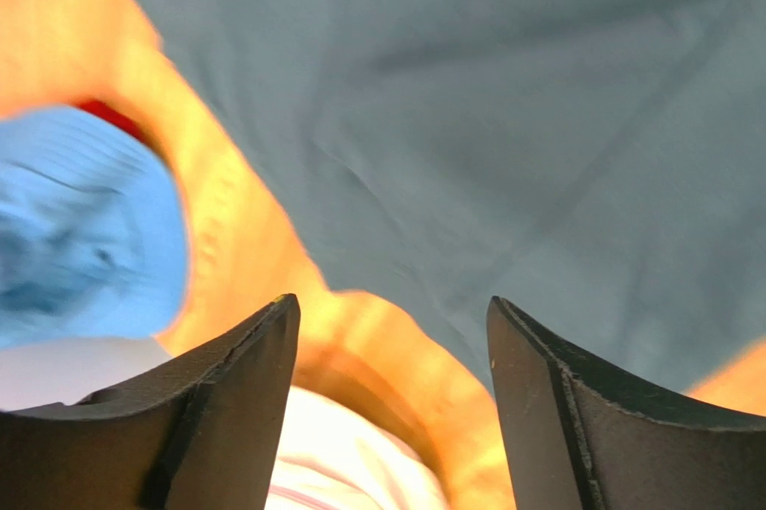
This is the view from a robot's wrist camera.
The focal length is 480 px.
- the blue hat located at (47, 230) left/right from fingers: 24.6 cm left
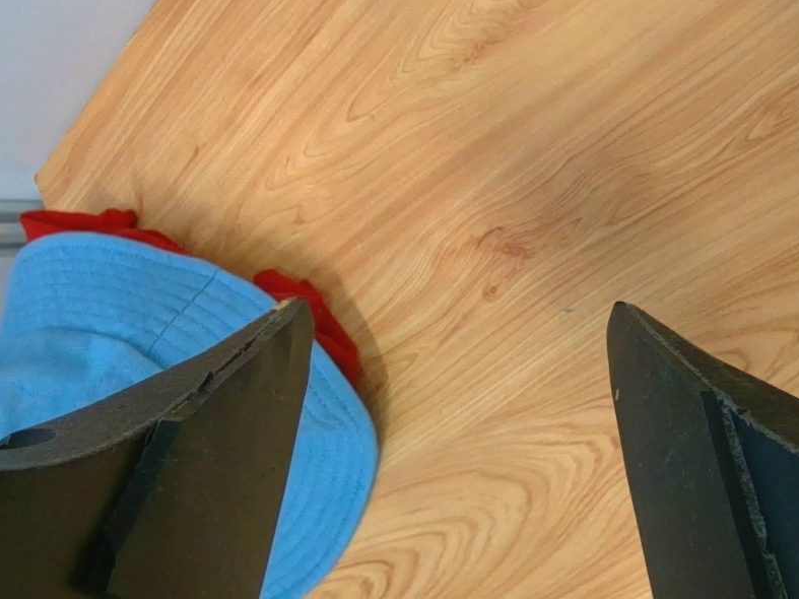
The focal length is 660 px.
- the blue hat located at (94, 325) left/right from fingers: 16.6 cm left
